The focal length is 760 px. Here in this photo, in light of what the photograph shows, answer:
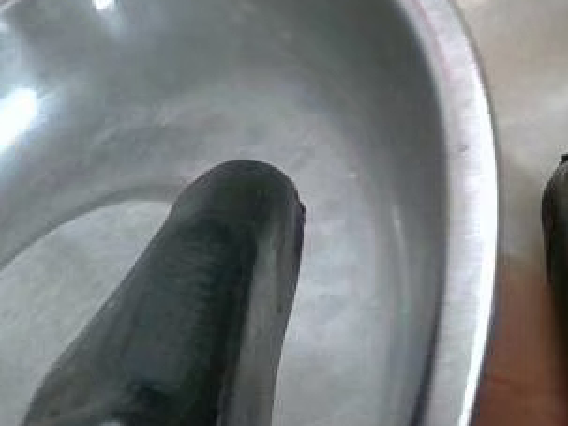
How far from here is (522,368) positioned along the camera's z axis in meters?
0.087

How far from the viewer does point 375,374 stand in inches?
4.02

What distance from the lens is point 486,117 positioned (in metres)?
0.077

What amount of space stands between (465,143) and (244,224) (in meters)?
0.026

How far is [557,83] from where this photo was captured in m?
0.118

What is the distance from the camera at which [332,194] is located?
0.421 ft

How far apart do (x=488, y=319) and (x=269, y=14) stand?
0.096m

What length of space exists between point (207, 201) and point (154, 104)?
0.086 metres

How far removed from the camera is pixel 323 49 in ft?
0.446

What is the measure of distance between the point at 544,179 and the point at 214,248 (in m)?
0.055

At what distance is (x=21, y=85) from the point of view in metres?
0.185

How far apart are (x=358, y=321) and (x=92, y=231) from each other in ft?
0.241

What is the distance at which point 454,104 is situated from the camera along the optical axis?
0.082m

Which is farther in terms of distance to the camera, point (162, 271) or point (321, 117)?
point (321, 117)

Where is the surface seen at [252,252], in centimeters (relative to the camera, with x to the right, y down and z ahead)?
(-0.3, 0.4, 8.1)

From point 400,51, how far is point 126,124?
8.2 centimetres

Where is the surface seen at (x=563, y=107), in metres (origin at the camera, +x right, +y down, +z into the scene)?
(0.044, -0.017, 0.114)

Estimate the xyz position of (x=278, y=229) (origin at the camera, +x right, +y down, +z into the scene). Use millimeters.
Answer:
(0, 2, 95)

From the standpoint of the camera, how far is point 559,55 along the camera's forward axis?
121 millimetres
